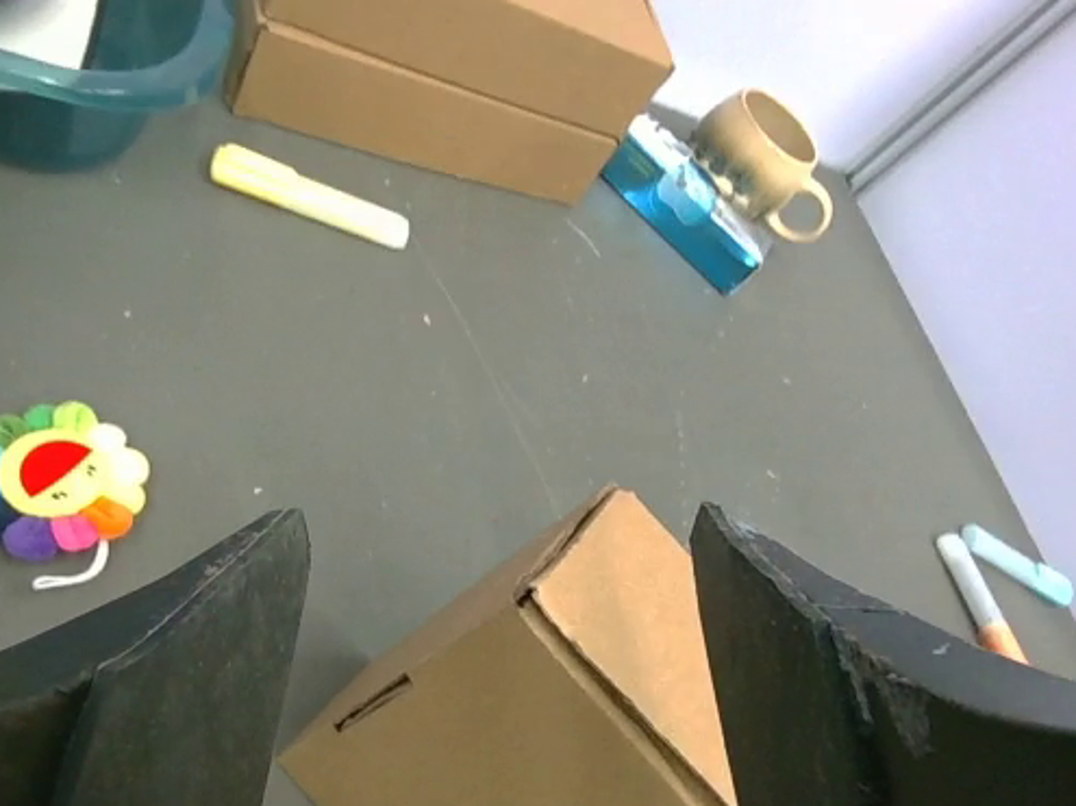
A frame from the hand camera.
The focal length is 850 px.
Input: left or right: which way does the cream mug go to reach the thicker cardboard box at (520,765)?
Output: left
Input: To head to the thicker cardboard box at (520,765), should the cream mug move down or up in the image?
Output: down
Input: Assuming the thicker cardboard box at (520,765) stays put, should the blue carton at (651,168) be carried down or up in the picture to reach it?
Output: down
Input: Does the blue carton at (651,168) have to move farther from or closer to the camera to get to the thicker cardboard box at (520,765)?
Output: closer
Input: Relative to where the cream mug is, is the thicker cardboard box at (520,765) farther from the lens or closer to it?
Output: closer
